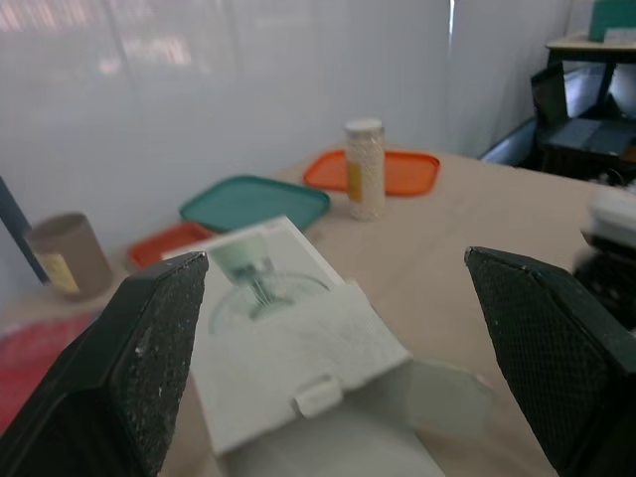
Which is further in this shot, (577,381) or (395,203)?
(395,203)

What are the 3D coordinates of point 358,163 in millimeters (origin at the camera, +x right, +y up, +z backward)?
(59, 112, -587)

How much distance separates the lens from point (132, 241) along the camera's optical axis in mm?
693

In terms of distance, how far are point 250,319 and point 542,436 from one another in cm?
30.4

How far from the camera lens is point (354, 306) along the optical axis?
0.330 metres

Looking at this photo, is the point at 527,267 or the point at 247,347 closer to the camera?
the point at 527,267

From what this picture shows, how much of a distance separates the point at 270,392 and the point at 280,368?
0.019 meters

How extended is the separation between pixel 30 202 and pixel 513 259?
67.5 centimetres

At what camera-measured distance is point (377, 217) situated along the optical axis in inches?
25.69

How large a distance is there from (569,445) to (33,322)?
23.32 inches

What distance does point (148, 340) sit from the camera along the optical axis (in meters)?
0.067

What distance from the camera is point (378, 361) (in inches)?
11.39

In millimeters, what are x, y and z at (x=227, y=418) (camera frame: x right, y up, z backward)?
(-61, -119, -259)

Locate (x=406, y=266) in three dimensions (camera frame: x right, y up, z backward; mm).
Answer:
(119, -38, -532)

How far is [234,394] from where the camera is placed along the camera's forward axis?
27.1 centimetres

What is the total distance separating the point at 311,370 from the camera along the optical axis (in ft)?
0.932

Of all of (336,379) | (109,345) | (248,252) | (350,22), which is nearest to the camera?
(109,345)

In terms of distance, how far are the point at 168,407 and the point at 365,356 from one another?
234mm

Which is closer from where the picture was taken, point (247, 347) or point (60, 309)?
point (247, 347)

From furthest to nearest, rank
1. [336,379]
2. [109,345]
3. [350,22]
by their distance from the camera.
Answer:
[350,22], [336,379], [109,345]

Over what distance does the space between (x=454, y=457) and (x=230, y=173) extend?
0.647 meters

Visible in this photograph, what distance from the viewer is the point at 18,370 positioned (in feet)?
1.348

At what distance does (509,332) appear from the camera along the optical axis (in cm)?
8.5
